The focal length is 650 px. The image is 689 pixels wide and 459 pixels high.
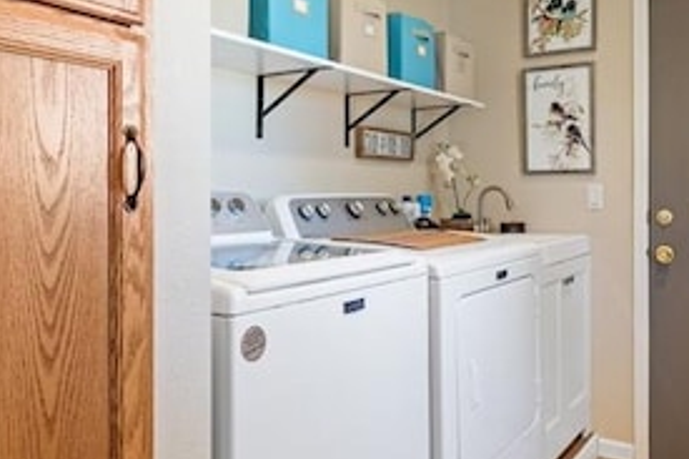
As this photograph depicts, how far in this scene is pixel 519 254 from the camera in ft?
7.08

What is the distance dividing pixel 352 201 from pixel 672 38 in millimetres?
1515

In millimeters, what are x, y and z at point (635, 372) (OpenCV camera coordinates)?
(1253, 604, 2767)

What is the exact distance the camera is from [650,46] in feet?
8.67

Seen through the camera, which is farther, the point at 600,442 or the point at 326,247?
the point at 600,442

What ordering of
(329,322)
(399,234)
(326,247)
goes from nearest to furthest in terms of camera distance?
(329,322) → (326,247) → (399,234)

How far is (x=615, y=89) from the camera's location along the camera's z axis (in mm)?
2733

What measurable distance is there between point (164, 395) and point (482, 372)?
1.13 metres

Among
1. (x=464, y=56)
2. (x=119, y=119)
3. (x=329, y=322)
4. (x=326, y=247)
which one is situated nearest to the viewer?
(x=119, y=119)

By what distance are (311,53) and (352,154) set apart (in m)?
0.68

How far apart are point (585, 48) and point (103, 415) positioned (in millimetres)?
2587

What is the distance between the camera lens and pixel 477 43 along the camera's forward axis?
122 inches

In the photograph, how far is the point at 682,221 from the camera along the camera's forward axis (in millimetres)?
2615

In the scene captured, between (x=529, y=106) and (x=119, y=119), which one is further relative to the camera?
(x=529, y=106)

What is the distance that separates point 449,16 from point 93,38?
2637 mm

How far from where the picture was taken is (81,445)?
85cm

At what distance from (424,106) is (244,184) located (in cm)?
114

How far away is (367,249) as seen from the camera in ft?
6.07

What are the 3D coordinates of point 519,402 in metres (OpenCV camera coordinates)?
(0.58, 0.56, 2.13)

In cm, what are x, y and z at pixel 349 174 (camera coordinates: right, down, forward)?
(3, -23, 262)

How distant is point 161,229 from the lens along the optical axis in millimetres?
980

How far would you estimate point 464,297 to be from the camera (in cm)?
181

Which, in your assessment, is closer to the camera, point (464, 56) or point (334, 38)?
point (334, 38)
